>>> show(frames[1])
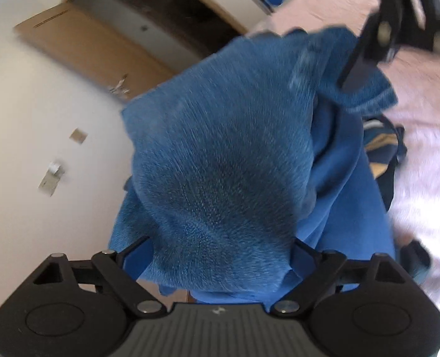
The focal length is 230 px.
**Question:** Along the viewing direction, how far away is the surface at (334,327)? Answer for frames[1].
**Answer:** 1.9 inches

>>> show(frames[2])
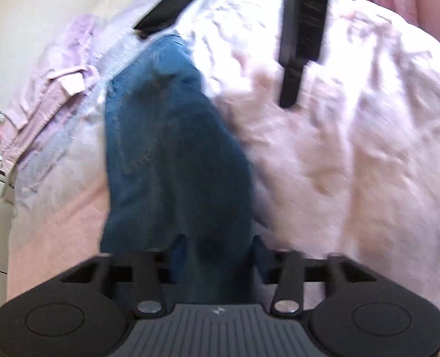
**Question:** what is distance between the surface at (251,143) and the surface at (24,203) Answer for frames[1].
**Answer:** 43.2 inches

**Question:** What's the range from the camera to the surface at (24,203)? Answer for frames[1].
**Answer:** 30.1 inches

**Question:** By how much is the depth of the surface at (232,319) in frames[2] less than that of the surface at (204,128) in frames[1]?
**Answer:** 2.6 inches

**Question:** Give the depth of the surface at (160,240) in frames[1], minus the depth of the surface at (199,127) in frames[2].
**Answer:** -2.8 inches

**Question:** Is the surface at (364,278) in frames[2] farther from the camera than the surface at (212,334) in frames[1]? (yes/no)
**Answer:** yes

